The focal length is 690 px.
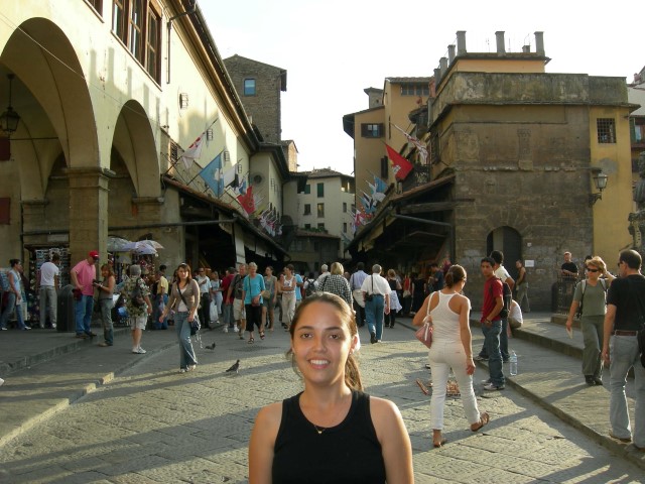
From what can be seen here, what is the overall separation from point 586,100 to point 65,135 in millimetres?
17075

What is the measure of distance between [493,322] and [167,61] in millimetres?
16147

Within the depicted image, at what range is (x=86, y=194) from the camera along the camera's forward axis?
15.0 meters

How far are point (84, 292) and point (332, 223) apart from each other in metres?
62.3

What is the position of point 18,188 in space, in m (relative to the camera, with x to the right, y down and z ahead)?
(-8.76, -1.55, 19.77)

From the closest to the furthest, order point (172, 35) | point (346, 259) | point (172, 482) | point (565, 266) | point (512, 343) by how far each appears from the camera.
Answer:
point (172, 482), point (512, 343), point (565, 266), point (172, 35), point (346, 259)

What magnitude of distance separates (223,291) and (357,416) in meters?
17.5

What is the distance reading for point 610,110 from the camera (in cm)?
2372

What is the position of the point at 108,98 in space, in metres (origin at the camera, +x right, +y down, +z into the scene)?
(-4.91, -3.29, 15.73)

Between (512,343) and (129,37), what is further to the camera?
(129,37)

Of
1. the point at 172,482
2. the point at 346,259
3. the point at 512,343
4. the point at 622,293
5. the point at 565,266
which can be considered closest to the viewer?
the point at 172,482

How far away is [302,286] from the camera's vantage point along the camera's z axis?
26.4 m

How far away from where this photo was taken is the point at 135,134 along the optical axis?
1977 cm

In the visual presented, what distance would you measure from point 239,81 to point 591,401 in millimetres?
50145

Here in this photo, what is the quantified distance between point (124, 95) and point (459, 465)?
1422 cm

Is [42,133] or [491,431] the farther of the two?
[42,133]

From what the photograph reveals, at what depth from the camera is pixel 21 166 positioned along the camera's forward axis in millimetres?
19281

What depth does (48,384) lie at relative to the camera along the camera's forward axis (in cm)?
824

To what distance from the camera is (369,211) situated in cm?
3572

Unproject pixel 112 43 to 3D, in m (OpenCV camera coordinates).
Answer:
(-4.95, -4.66, 16.14)

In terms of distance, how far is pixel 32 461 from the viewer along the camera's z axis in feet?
17.2

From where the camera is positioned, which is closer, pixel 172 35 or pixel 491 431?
pixel 491 431

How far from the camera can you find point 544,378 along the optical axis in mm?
9047
